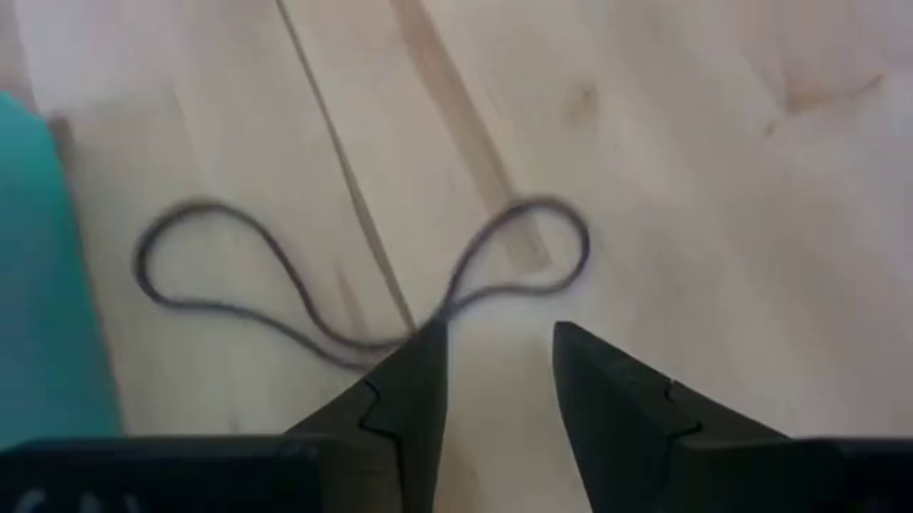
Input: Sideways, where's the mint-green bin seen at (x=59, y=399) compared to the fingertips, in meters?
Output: About 0.109 m left, I think.
